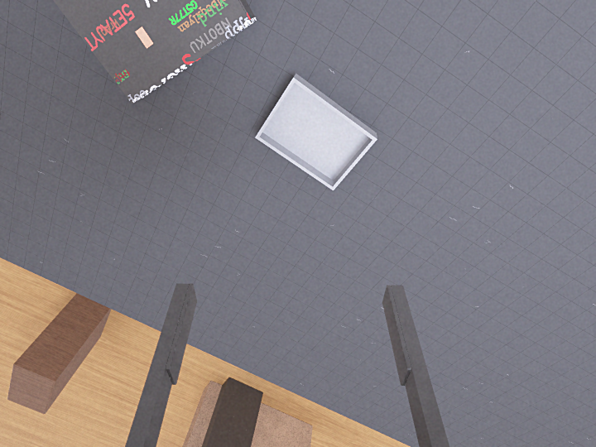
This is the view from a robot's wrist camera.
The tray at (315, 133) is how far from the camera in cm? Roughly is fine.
Approximately 36 cm.
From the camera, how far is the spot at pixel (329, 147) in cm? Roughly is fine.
Approximately 36 cm.
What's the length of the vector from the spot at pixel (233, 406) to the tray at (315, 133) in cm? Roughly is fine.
Approximately 154 cm.
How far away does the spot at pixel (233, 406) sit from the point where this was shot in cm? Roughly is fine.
Approximately 160 cm.
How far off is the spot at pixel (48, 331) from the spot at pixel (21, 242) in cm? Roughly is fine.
Approximately 104 cm.
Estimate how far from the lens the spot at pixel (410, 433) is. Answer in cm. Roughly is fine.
Approximately 61 cm.
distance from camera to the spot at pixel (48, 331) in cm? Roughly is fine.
Approximately 132 cm.
